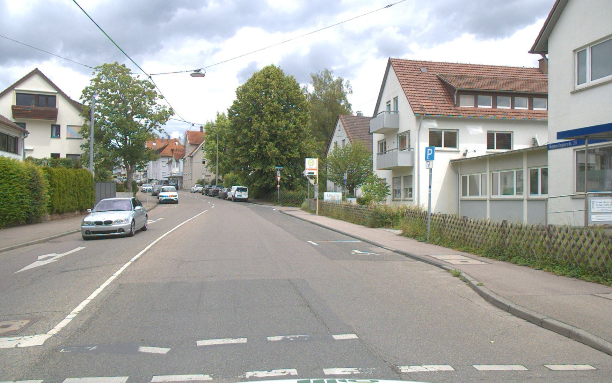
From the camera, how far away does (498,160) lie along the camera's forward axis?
29409 millimetres

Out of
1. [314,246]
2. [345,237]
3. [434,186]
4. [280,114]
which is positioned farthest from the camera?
[280,114]

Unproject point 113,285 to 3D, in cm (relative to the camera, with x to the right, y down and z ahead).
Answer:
(-331, 155, 865)

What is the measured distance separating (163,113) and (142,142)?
4294 millimetres

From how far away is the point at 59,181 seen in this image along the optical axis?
26.3 meters

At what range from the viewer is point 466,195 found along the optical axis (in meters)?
34.2

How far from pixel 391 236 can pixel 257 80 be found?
47.3 meters

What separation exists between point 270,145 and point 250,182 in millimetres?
6199

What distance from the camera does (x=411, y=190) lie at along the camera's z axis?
3812cm

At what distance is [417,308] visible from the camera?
7.06 meters

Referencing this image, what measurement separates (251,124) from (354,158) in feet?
43.1

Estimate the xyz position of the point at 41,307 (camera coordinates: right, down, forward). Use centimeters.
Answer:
(-374, 158, 714)

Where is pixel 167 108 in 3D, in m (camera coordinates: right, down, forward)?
(-14.35, -7.57, 51.47)

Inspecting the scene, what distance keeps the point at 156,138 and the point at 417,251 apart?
45.8 meters

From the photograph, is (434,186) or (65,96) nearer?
(434,186)

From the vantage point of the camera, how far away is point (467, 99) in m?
34.7

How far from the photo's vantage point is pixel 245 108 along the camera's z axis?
202ft

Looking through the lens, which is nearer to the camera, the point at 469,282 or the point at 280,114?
the point at 469,282

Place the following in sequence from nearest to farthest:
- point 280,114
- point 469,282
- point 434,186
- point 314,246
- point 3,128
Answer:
point 469,282
point 314,246
point 434,186
point 3,128
point 280,114

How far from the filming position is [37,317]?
667cm

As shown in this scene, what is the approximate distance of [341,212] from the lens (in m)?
28.1

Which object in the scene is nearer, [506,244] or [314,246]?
[506,244]

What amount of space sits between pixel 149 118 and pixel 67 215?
1068 inches
